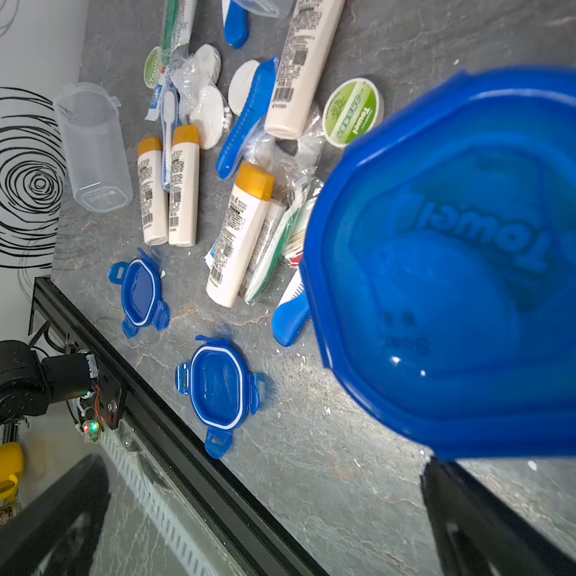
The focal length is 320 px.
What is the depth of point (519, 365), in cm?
6.9
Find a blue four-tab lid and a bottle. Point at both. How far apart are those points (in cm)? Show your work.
Blue four-tab lid: at (517, 265), depth ≈ 6.9 cm
Bottle: at (283, 126), depth ≈ 25.8 cm
Offset in the image plane ≈ 12.2 cm
Depth offset = 25.8 − 6.9 = 18.9 cm
Straight-line distance = √(offset in the image plane² + depth offset²) = √(12.2² + 18.9²) = 22.5 cm
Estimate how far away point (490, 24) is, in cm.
19.5
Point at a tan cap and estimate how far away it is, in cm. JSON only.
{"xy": [255, 181], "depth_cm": 25.8}
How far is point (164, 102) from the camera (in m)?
0.360
